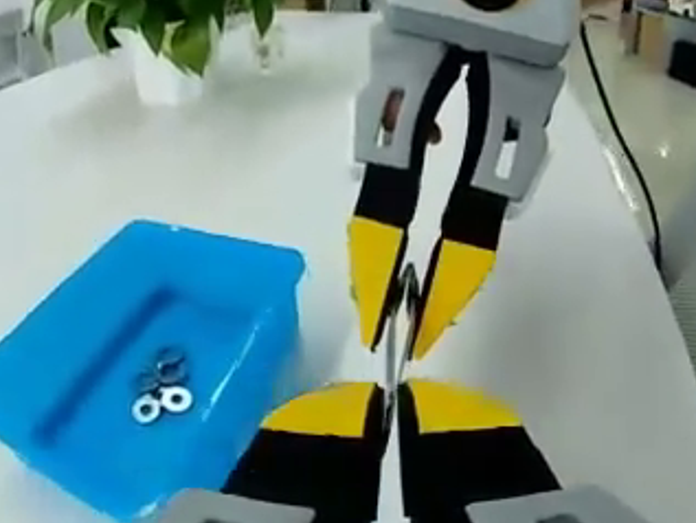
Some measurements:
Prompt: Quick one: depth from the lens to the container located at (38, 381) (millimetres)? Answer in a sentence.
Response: The distance from the camera to the container located at (38, 381) is 201 mm.

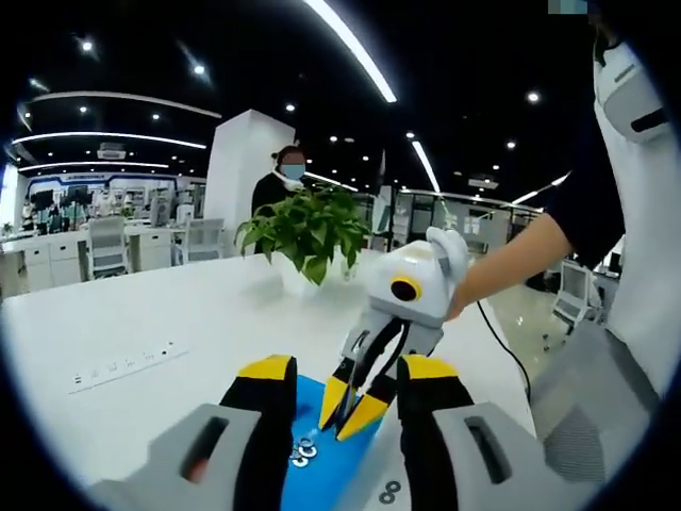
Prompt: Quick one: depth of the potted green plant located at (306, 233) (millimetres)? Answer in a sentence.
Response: The distance from the camera to the potted green plant located at (306, 233) is 579 mm.

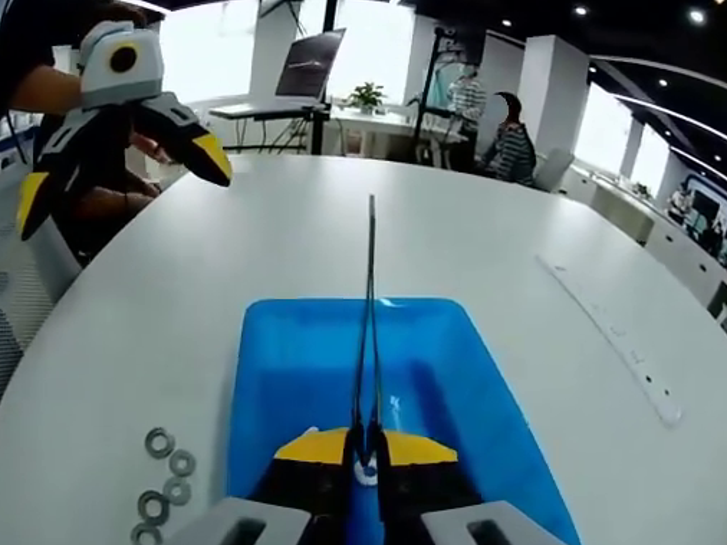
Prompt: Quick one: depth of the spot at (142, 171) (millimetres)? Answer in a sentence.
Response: The distance from the camera to the spot at (142, 171) is 2549 mm.

